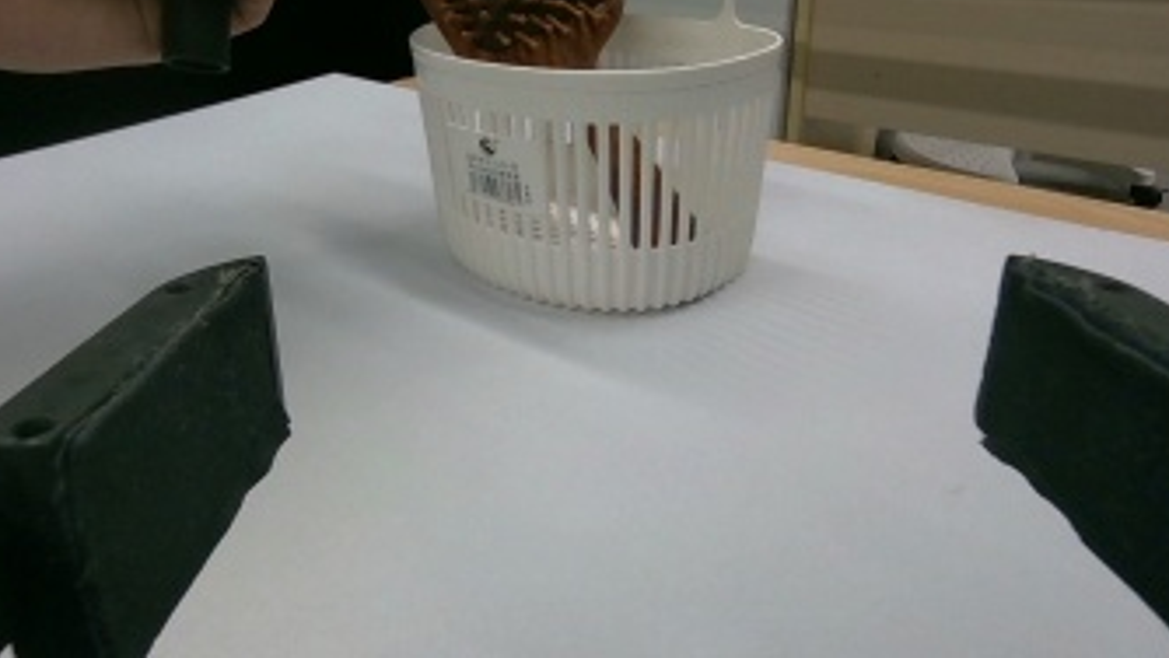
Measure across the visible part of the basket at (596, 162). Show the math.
Real size ≈ 16.0 cm
Opposite edges: (441, 217), (774, 31)
Size in the image = √((774 − 441)² + (217 − 31)²) = 381 px
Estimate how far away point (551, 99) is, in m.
0.267
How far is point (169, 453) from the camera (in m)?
0.068
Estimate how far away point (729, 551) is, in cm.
20.1
